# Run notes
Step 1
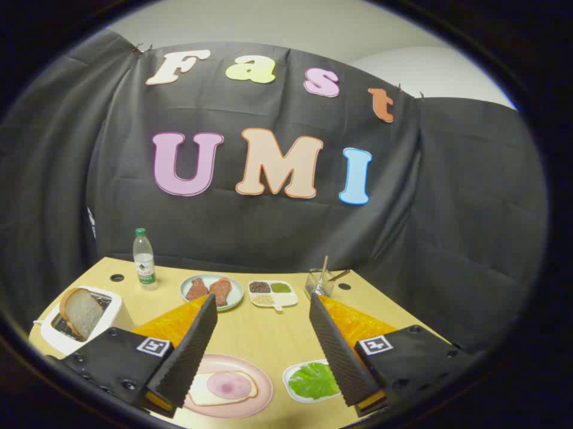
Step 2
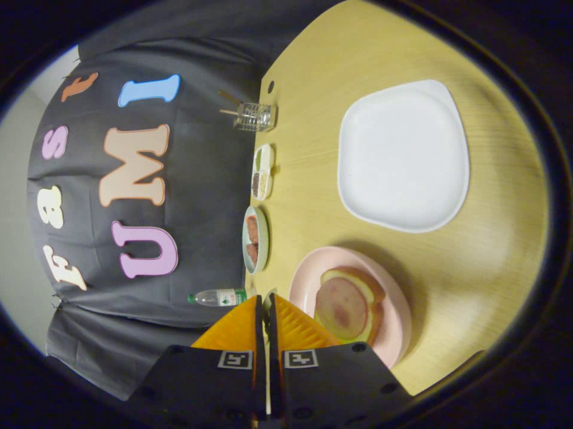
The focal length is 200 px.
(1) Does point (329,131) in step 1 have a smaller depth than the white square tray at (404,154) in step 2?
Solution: no
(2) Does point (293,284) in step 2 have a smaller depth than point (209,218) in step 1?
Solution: yes
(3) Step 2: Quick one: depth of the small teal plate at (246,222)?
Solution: ~0.623 meters
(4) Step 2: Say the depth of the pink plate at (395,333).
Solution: ~0.116 meters
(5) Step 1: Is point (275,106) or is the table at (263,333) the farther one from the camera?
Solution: point (275,106)
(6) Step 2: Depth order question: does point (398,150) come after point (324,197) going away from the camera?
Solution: no
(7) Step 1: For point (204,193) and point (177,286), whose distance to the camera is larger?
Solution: point (204,193)
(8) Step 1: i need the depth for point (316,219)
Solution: ~0.932 meters
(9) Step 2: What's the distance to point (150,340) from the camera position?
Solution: ~0.614 meters
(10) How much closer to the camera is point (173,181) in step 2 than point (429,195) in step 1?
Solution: 0.232 meters
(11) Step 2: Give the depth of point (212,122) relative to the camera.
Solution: ~0.691 meters
